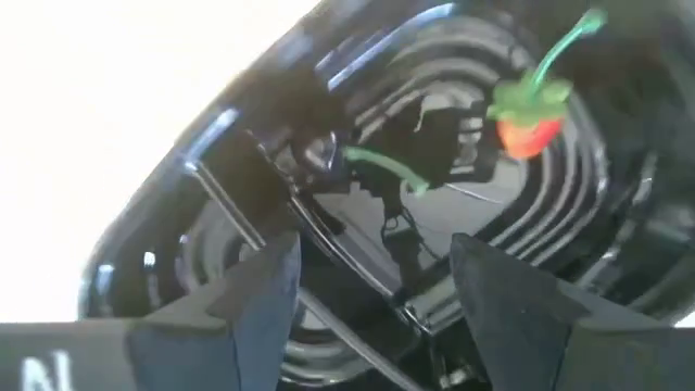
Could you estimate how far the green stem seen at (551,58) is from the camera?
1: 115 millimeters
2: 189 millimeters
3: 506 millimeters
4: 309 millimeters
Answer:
1: 115 millimeters
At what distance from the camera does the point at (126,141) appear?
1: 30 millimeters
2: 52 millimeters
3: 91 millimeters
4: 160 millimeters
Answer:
4: 160 millimeters
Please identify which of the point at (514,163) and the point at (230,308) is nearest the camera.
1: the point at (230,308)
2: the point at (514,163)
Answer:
1: the point at (230,308)
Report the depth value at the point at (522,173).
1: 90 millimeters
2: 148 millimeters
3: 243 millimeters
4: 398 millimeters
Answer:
2: 148 millimeters
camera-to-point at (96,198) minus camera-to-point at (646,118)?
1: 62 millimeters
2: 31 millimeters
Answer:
1: 62 millimeters
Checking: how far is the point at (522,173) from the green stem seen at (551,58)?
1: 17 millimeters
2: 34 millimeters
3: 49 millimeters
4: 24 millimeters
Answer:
3: 49 millimeters
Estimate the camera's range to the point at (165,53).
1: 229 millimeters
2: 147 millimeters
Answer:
2: 147 millimeters
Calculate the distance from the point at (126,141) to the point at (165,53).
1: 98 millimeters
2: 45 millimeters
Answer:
2: 45 millimeters
